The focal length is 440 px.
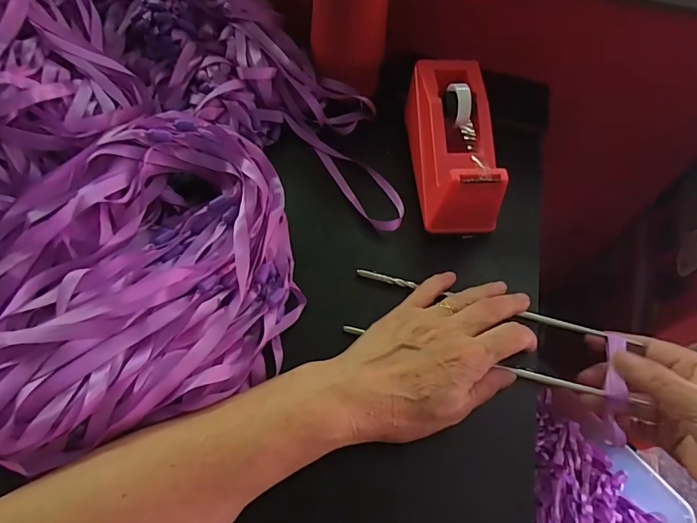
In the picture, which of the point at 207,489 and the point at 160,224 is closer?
the point at 207,489

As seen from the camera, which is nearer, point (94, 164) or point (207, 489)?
point (207, 489)

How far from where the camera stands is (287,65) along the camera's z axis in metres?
0.430

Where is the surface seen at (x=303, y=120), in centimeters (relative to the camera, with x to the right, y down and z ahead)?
(-4.5, -14.0, 44.1)

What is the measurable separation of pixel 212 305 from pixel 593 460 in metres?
0.662

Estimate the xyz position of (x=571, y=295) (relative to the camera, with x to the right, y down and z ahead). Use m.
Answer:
(0.347, 0.054, 0.691)

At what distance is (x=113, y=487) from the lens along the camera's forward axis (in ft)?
0.748

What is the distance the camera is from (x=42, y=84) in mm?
344

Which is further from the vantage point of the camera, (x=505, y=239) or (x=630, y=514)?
(x=630, y=514)

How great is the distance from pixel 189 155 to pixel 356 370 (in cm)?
21.3

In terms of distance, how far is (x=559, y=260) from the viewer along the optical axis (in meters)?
0.677

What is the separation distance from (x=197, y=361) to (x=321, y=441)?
0.298ft

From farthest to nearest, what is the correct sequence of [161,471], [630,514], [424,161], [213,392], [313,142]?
[630,514] > [313,142] > [424,161] > [213,392] > [161,471]

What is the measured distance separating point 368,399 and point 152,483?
0.404 ft

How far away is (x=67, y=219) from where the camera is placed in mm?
296

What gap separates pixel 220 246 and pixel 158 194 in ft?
0.265

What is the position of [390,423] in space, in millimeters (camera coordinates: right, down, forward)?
(26, 98, 270)

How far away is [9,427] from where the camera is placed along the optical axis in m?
0.241

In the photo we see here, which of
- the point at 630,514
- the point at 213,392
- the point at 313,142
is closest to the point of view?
the point at 213,392

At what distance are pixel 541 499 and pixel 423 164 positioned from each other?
0.522 metres

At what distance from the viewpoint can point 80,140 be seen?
33.9 cm

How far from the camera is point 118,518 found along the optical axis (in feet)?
0.713

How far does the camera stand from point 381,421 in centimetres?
26.8
